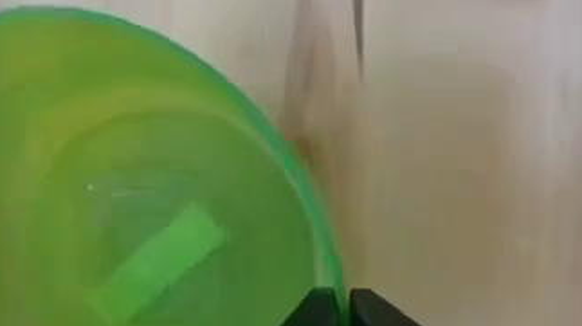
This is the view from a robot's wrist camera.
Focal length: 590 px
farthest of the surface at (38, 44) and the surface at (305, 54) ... the surface at (305, 54)
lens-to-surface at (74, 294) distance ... 15.0 cm
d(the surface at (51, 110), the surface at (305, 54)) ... 6.7 cm
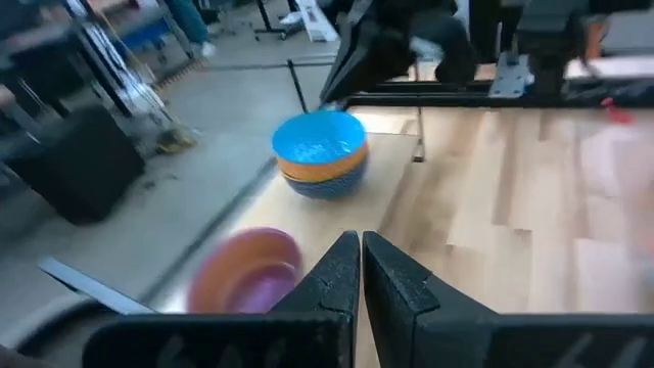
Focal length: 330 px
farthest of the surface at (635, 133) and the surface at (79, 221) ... the surface at (79, 221)
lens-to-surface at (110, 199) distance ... 224.5 cm
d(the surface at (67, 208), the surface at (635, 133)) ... 272.3 cm
